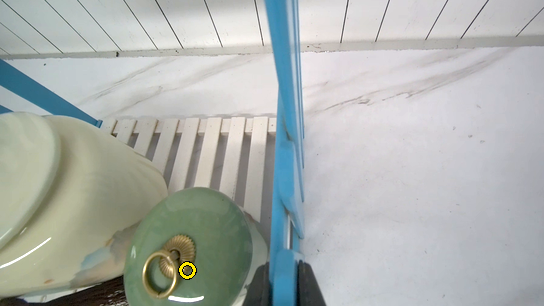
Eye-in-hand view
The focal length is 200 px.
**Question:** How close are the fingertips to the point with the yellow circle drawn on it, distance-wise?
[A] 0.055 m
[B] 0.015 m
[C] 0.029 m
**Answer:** A

